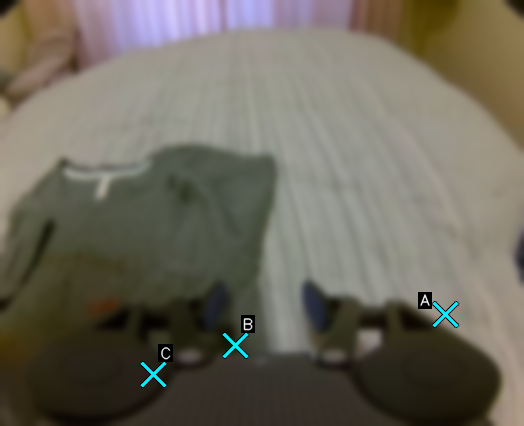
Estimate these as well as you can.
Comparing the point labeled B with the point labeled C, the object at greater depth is the point labeled B.
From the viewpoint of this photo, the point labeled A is 127 mm away.
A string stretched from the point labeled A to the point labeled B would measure 150 mm.
